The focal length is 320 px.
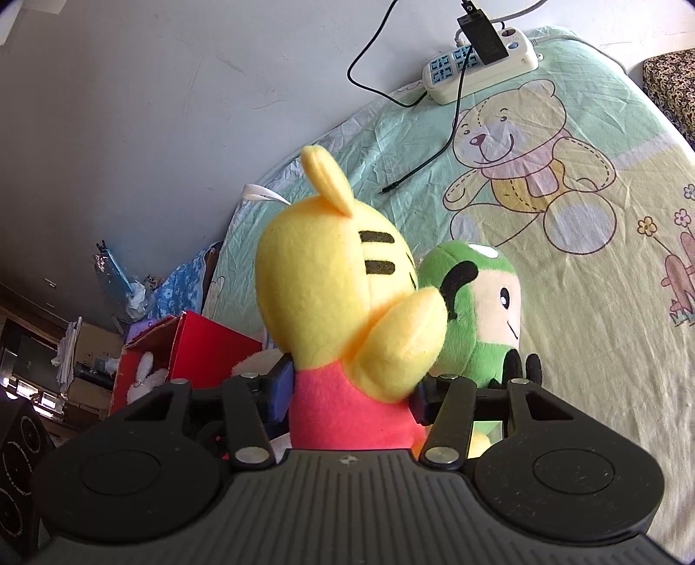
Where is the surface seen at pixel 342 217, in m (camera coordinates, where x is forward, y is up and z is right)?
(0.121, 0.024, -0.003)

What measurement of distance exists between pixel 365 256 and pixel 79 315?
2274mm

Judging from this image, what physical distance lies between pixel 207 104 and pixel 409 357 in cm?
60.5

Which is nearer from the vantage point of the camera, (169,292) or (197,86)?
(197,86)

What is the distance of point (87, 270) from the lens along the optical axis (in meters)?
1.058

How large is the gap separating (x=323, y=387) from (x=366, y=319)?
3.0cm

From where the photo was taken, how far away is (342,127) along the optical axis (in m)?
0.502

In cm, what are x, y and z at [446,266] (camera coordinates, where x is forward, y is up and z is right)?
(18.1, 0.9, 5.5)

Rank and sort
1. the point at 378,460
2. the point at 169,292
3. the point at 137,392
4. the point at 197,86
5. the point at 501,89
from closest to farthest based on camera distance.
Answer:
the point at 378,460 < the point at 501,89 < the point at 137,392 < the point at 197,86 < the point at 169,292

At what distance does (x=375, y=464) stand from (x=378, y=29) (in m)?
0.525

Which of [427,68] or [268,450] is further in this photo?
[427,68]

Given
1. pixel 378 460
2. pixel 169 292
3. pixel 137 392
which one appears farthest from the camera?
pixel 169 292

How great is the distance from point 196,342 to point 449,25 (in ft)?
1.767

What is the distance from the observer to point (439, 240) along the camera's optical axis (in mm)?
293

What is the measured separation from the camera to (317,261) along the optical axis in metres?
0.117

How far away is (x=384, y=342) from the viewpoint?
10.7 cm

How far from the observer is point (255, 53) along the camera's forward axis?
41.8cm

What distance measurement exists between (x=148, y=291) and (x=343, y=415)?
1.124 metres

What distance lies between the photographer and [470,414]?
72 mm

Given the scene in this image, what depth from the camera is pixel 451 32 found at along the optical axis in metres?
0.368

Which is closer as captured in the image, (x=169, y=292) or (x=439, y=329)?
(x=439, y=329)

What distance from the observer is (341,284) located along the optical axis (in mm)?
116

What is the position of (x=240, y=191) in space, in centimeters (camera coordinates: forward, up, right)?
(69.8, 20.8, -25.2)
